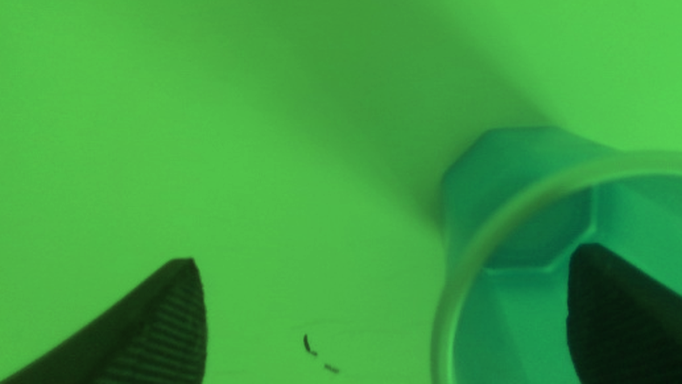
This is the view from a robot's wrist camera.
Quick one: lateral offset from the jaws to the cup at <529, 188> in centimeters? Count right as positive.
+4.3
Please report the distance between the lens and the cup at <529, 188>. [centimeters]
17.7
